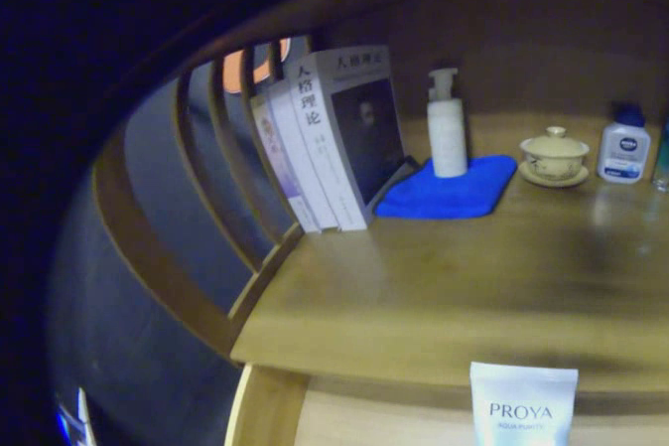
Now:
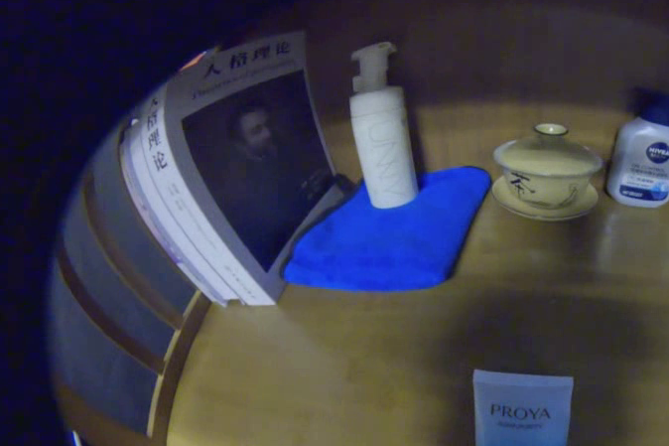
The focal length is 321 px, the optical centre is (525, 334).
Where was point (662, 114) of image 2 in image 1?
[631, 118]
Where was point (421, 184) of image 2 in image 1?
[469, 164]
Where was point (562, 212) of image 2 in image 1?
[563, 181]
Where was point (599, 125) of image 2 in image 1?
[588, 127]
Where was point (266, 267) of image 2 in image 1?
[366, 203]
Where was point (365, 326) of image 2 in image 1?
[438, 238]
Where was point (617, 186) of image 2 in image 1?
[603, 168]
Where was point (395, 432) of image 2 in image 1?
[456, 285]
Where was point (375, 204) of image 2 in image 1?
[438, 174]
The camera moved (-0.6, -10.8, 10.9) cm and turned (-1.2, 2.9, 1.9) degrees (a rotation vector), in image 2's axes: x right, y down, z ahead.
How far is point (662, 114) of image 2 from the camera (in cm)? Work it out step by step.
Match in image 1: (631, 118)
Lens distortion: too large to triangulate
Estimated depth ≈ 17.0 cm
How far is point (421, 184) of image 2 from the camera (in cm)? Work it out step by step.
Match in image 1: (469, 164)
Lens distortion: too large to triangulate
Estimated depth ≈ 25.2 cm
